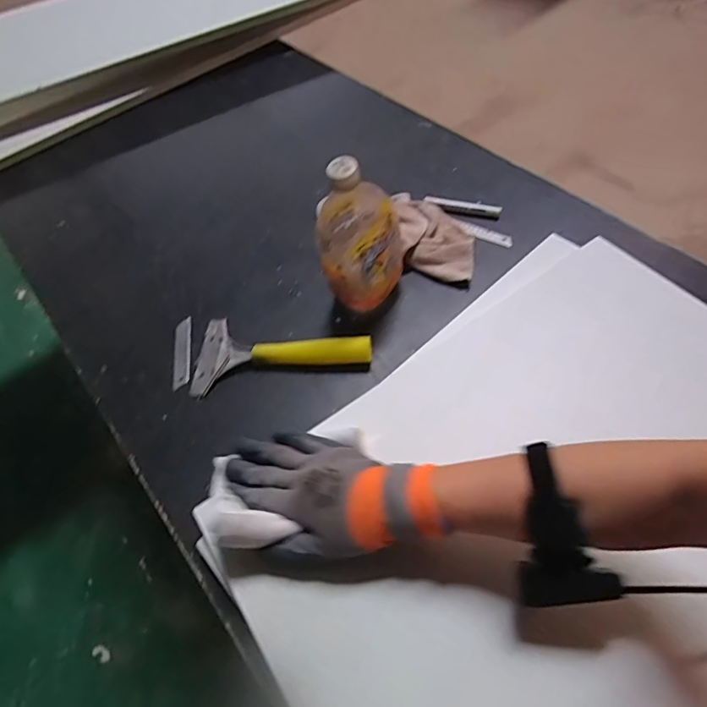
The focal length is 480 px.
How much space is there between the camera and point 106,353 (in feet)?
2.04

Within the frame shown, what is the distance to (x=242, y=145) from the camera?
0.82m

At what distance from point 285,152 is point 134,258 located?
30.1 cm

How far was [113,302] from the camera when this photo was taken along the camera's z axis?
676 mm

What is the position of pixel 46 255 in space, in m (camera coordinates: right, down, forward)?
(-0.475, -0.151, 0.737)

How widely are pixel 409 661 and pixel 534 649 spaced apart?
94 mm

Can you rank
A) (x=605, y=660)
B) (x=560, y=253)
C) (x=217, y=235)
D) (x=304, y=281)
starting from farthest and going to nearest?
(x=217, y=235) → (x=304, y=281) → (x=560, y=253) → (x=605, y=660)

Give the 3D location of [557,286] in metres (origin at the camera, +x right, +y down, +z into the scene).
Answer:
(0.247, -0.081, 0.575)

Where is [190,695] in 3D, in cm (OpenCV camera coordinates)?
(-36.8, 77.2, 107.4)

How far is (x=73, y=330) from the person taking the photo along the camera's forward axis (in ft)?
2.14

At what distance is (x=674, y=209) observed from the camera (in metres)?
1.85

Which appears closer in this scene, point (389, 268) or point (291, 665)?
point (291, 665)

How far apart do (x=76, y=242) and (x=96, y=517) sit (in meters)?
0.92

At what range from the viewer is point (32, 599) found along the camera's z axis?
48.83 inches

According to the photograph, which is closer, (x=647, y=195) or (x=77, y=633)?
(x=77, y=633)

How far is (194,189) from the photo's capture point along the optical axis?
0.81 meters

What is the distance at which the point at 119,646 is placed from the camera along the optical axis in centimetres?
112.6

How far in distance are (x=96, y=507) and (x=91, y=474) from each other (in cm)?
10.6

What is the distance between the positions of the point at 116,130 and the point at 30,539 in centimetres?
112.8

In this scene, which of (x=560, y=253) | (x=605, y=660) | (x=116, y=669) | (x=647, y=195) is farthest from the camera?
(x=647, y=195)

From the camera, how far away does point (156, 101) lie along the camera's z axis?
95.0cm

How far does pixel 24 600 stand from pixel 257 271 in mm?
1202

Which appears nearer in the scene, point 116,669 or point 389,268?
point 389,268
